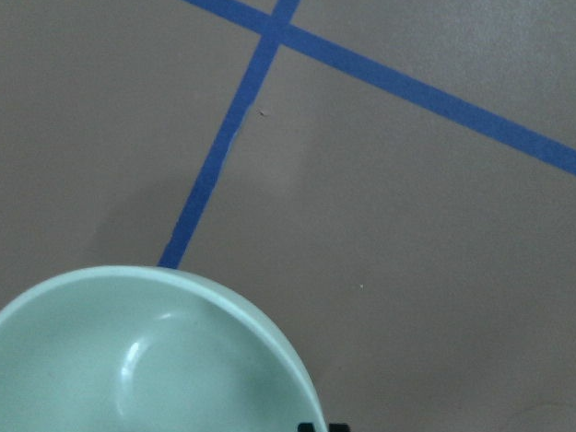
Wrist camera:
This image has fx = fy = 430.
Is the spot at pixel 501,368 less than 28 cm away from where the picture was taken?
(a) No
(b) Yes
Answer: b
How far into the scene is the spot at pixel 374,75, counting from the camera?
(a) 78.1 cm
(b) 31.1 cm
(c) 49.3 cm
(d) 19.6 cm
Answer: d
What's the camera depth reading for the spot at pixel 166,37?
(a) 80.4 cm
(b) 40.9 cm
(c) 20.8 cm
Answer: c
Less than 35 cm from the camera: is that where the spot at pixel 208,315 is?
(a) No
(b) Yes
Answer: b
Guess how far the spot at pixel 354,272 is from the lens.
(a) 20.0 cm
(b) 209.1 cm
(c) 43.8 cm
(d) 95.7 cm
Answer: a
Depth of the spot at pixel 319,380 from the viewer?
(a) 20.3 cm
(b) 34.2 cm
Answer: a
